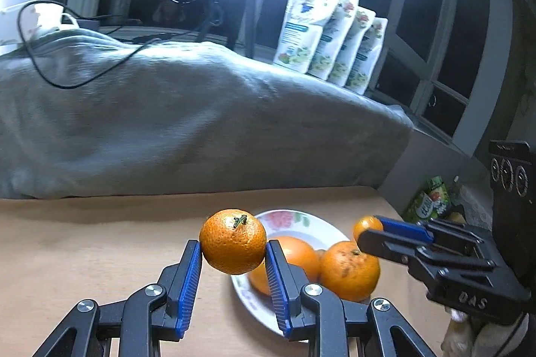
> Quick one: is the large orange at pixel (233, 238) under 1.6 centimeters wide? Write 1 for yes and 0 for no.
0
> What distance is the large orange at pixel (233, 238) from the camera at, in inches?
4.3 inches
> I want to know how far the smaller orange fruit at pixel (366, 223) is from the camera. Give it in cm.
15.5 centimeters
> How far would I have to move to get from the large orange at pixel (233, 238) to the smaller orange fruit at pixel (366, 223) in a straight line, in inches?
4.4 inches
